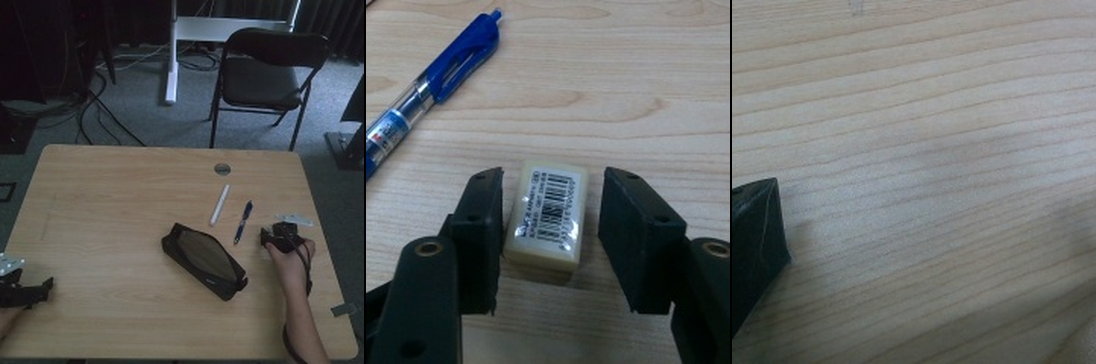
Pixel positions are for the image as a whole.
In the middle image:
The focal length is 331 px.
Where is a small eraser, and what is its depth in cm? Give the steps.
Pixel: (545, 212)
Opposite edges: (539, 267), (555, 162)
Apparent size = √((555 - 539)² + (267 - 162)²) = 106 px
Real size ≈ 3.4 cm
Depth = focal length × real size / apparent size = 331 × 3.4 / 106 = 10.6 cm
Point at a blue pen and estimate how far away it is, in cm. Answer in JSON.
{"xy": [381, 137], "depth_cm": 12.0}
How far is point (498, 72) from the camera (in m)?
0.15
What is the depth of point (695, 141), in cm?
12.7
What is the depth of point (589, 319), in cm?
9.7
